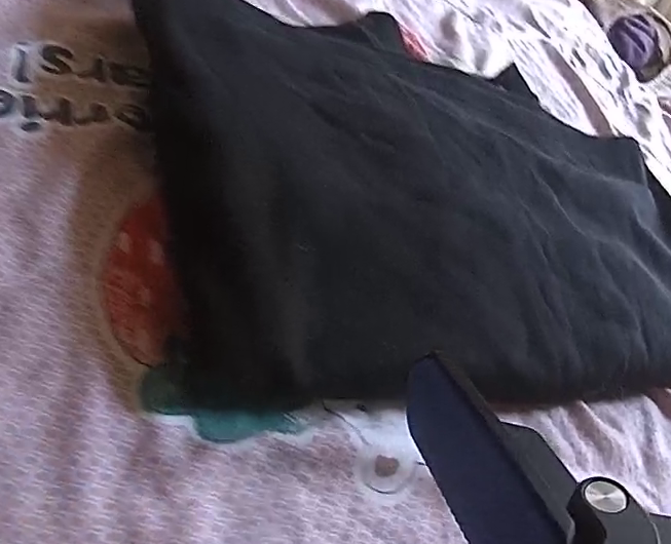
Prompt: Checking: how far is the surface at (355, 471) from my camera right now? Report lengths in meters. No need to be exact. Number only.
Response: 0.21

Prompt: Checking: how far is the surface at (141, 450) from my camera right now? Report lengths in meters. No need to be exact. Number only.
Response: 0.17

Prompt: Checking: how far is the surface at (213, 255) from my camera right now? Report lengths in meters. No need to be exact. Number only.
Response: 0.21

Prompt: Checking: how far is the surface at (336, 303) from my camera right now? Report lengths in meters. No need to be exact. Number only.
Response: 0.22

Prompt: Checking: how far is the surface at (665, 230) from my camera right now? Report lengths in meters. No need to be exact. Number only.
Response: 0.44

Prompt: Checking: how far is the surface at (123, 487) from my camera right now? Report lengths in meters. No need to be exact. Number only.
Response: 0.16

